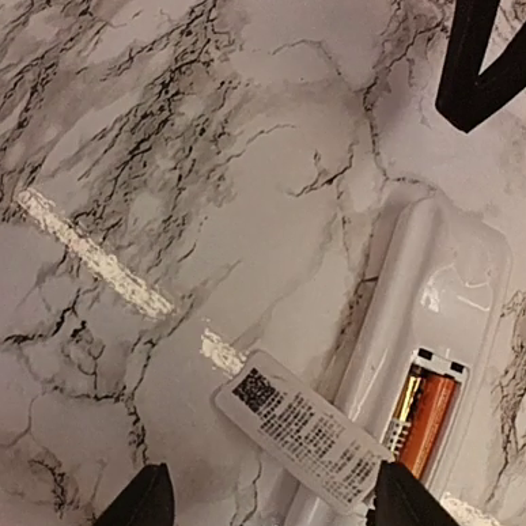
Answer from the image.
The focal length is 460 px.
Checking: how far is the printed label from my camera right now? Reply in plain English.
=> Along the camera's viewing axis, the printed label is 5 inches out.
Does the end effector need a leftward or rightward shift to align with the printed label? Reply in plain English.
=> In the photo, the printed label is found to the right of the gripper.
